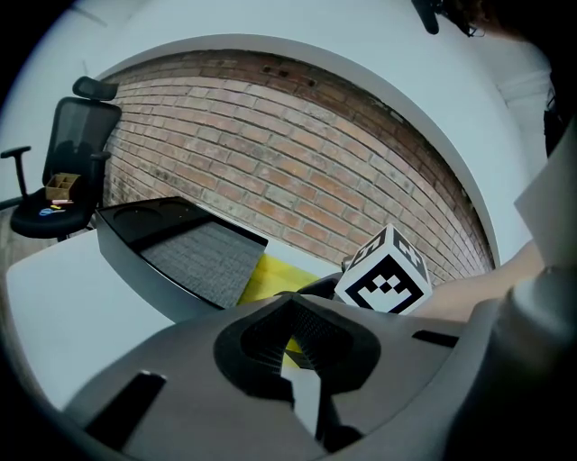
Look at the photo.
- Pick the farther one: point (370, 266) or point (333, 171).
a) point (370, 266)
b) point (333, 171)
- b
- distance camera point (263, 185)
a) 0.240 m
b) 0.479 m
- b
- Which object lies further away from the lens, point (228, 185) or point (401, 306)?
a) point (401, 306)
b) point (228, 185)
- b
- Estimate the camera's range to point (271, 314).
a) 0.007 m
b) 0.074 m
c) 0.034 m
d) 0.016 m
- b
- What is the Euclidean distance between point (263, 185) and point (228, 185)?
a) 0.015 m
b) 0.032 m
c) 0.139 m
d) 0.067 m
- c
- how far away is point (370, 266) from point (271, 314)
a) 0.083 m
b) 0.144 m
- a
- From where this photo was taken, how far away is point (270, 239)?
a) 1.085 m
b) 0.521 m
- b
